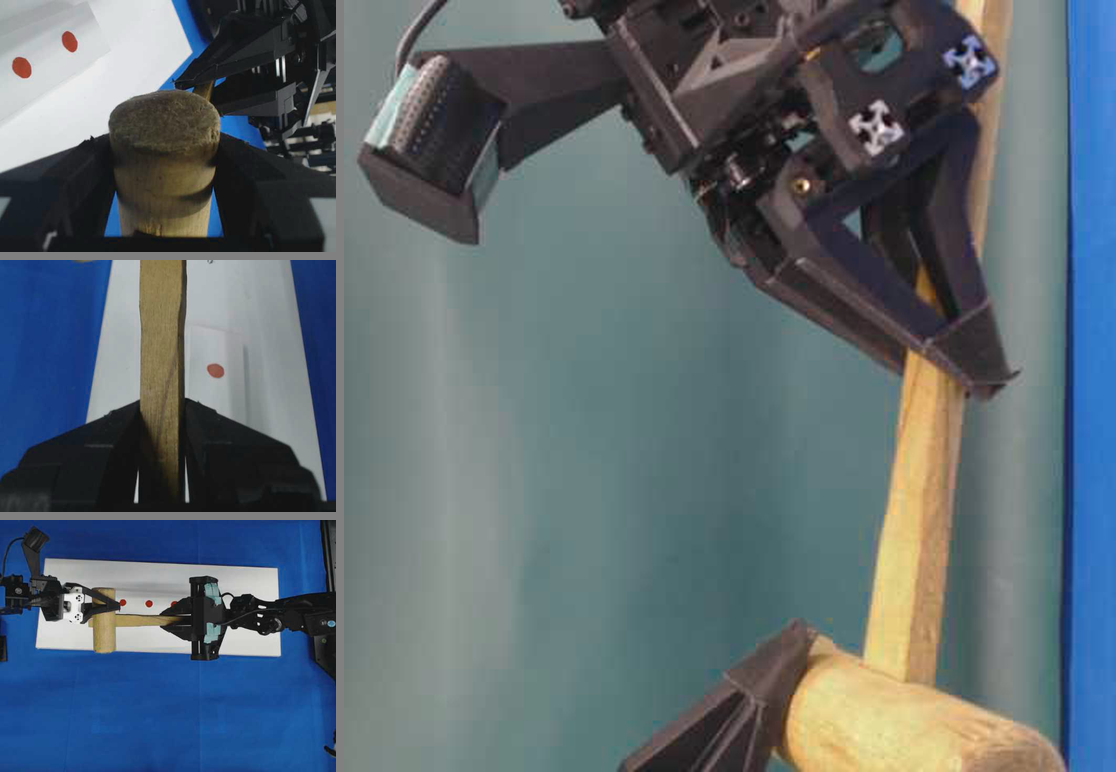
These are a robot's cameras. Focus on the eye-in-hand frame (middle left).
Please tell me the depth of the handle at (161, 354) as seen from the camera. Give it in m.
0.128 m
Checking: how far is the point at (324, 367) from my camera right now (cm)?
37.1 cm
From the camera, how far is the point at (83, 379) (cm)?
30.5 cm
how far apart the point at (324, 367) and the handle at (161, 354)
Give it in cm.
29.9 cm
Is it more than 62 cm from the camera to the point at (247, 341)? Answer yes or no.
no
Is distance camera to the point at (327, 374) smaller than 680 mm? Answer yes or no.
yes
